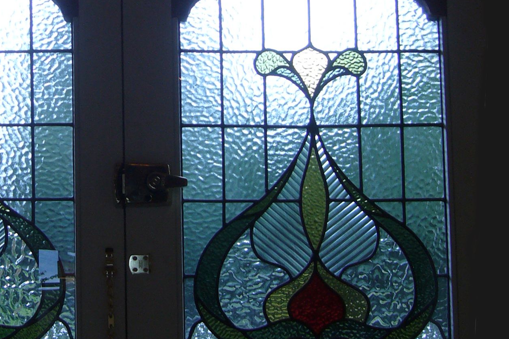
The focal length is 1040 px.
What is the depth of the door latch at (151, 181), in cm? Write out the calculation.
Edge pixels: (114, 184), (187, 182)
Actual size ≈ 13.6 cm
Apparent size = √((187 − 114)² + (184 − 182)²) = 73 px
Distance from the camera = focal length × actual size ÷ apparent size = 1040 × 13.6 ÷ 73 = 193.8 cm
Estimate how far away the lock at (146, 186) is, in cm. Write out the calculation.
Edge pixels: (114, 184), (187, 183)
Actual size ≈ 13.6 cm
Apparent size = √((187 − 114)² + (184 − 183)²) = 73 px
Distance from the camera = focal length × actual size ÷ apparent size = 1040 × 13.6 ÷ 73 = 193.8 cm
